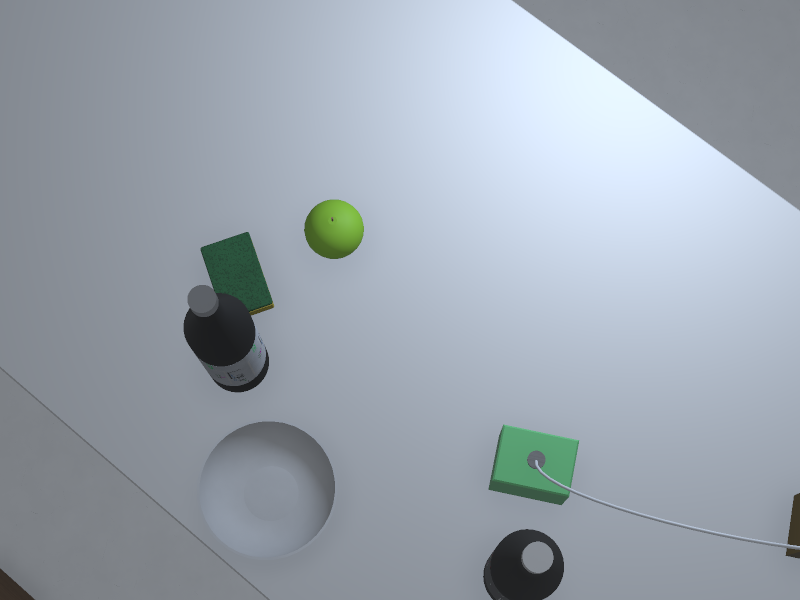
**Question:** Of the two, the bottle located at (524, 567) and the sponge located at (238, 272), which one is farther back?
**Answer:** the sponge

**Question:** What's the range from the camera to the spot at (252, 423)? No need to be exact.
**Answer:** 1.6 metres

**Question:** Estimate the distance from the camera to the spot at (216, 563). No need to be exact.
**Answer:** 2.4 metres

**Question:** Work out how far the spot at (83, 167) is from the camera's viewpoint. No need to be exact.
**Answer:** 1.7 metres

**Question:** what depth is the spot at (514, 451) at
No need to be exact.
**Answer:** 1.5 metres

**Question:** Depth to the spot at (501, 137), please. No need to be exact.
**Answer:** 1.7 metres

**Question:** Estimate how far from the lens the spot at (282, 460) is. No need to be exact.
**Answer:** 1.6 metres

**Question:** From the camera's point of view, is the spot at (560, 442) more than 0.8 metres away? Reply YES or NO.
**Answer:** YES

